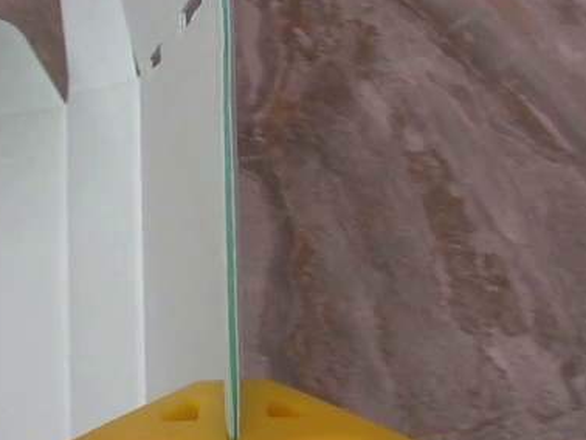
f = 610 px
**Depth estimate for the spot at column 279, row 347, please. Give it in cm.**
33.2

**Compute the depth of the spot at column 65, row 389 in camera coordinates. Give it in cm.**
21.6

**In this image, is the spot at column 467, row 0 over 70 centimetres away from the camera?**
No.

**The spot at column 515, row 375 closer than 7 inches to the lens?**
No.

